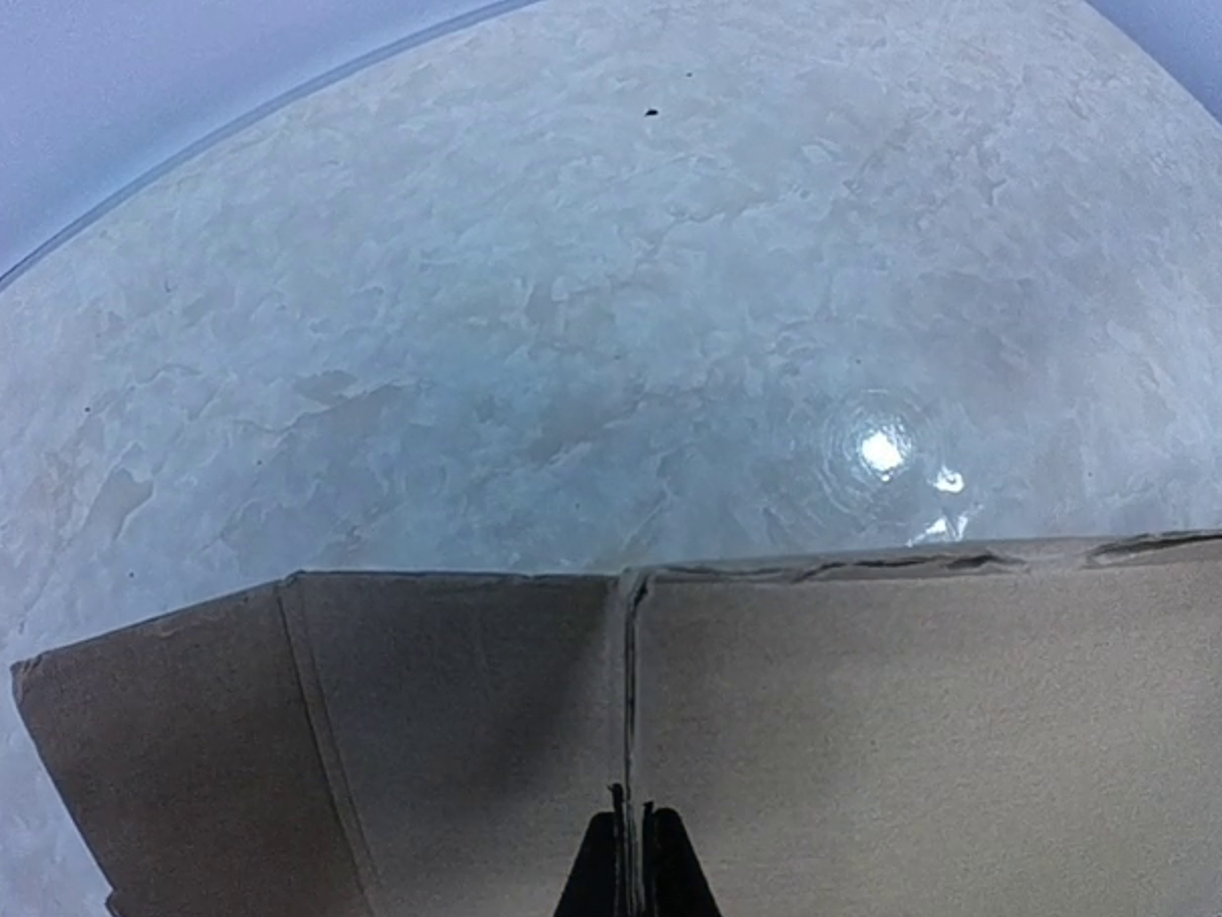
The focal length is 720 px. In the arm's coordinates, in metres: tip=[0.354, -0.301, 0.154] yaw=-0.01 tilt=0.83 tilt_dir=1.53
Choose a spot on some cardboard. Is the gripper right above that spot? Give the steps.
Cardboard: at (978, 756)
Spot straight below the gripper: (620, 789)
Offset right in the image ≈ 0.131 m
Offset up in the image ≈ 0.001 m
Image right, in the arm's axes = (cos(yaw), sin(yaw)) = (cos(-0.01), sin(-0.01)) = (1.000, -0.010)
Image up, in the arm's axes = (-sin(yaw), cos(yaw)) = (0.010, 1.000)
Move = offset right × image right + offset up × image up = 0.131 × (1.000, -0.010) + 0.001 × (0.010, 1.000) = (0.131, 0.000) m
Goal = tip + move = (0.354, -0.301) + (0.131, 0.000) = (0.485, -0.301) m
Distance to move = √(0.131² + 0.000²) = 0.131 m
Lined up (within 0.02 m)? 0.131 ≥ 0.02, so no
